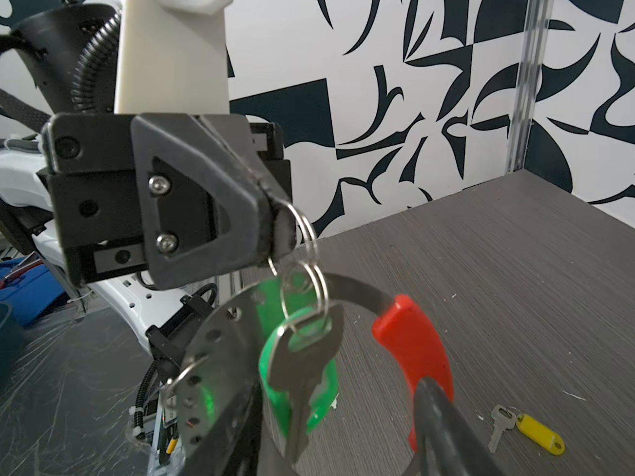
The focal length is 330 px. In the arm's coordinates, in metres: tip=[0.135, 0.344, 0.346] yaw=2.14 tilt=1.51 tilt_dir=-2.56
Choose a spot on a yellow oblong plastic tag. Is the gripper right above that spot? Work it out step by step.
Yellow oblong plastic tag: pixel (539, 433)
Spot straight below the gripper: below the image
Error right in the image ≈ 0.181 m
Error up in the image ≈ 0.137 m
Image right, in the arm's axes = (cos(yaw), sin(yaw)) = (cos(2.14), sin(2.14)) = (-0.539, 0.842)
Image up, in the arm's axes = (-sin(yaw), cos(yaw)) = (-0.842, -0.539)
Move = error right * image right + error up * image up = 0.181 * (-0.539, 0.842) + 0.137 * (-0.842, -0.539) = (-0.213, 0.079) m
New position = tip + move = (0.135, 0.344) + (-0.213, 0.079) = (-0.078, 0.423) m
Length of the move = sqrt((-0.213)^2 + 0.079^2) = 0.227 m
Lined up (within 0.02 m)? 0.227 >= 0.02, so no
